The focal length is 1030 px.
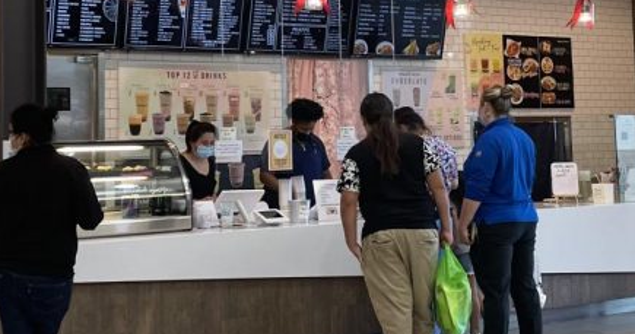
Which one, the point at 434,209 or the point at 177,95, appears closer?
the point at 434,209

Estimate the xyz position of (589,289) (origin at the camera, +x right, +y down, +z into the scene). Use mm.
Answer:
(2016, 907, 7703)

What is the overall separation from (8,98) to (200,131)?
1618 millimetres

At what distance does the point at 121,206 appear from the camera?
588 cm

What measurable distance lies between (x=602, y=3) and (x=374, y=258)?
7134 mm

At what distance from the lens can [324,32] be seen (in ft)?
31.1

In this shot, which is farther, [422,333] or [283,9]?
[283,9]

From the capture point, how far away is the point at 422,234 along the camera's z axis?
213 inches

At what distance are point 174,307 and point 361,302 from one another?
1.34 m

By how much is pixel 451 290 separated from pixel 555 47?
20.4 ft

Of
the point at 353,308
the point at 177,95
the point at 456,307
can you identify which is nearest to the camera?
the point at 456,307

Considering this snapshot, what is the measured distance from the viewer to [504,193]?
18.9 ft

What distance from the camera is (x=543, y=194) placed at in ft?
27.0

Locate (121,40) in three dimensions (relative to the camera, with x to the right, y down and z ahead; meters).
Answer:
(-1.59, -1.03, 8.35)

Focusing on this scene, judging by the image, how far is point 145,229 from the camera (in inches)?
233

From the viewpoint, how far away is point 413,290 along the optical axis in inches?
216

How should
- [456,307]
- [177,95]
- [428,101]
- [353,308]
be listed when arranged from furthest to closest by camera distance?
[428,101] → [177,95] → [353,308] → [456,307]

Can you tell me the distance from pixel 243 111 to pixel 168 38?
3.18ft

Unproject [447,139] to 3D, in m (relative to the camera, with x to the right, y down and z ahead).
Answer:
(1.31, -0.28, 10.37)

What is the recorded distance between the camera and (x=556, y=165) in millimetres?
7947

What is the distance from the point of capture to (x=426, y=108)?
404 inches

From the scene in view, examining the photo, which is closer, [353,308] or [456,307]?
[456,307]

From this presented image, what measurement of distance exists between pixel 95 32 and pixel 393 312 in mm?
4006
